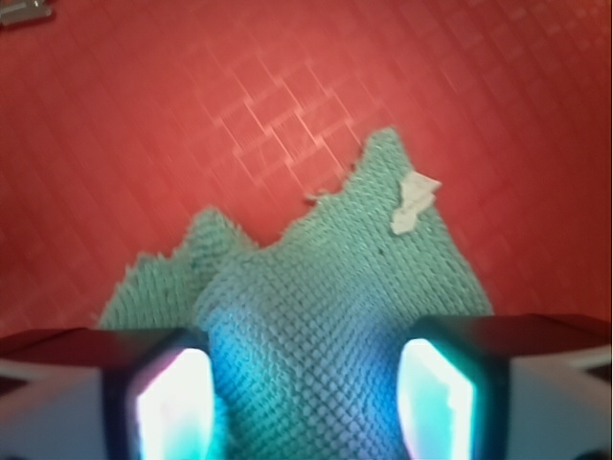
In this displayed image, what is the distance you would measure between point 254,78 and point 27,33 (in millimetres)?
63

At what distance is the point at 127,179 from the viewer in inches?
3.08

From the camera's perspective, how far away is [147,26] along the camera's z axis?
7.7 cm

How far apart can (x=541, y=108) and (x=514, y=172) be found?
0.022 meters

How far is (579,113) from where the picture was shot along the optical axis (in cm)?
8.9

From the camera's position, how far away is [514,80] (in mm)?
87

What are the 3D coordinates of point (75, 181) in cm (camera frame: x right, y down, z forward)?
(-5.5, -1.3, 7.7)

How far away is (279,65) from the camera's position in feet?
0.265

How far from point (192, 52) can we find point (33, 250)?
2.58 inches

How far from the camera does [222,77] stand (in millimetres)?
80

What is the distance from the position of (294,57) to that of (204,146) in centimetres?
3.3

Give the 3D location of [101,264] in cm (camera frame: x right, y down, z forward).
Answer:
(-4.9, 0.8, 7.9)

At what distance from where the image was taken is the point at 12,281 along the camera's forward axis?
0.253 ft

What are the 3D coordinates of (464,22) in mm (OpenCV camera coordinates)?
(50, -61, 85)

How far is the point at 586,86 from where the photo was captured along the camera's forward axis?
0.089 metres

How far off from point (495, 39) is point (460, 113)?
0.027 m

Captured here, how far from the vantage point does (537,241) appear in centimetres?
9.0
